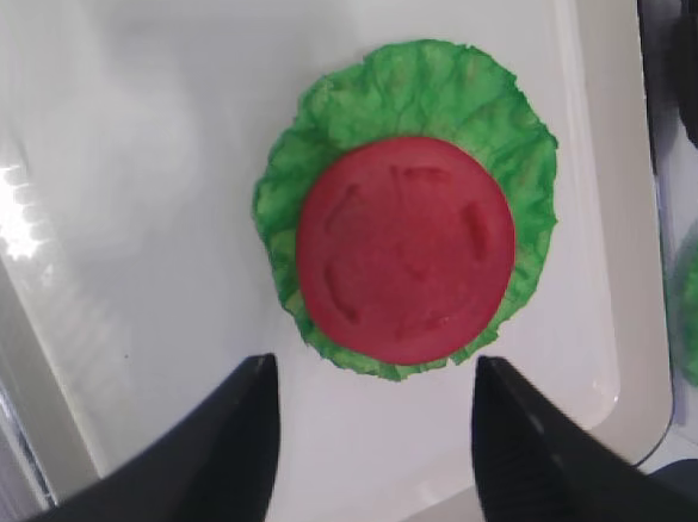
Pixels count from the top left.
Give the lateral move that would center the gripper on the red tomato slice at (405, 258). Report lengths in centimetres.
1.1 cm to the right
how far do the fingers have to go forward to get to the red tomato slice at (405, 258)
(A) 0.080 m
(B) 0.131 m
(A) 0.080 m
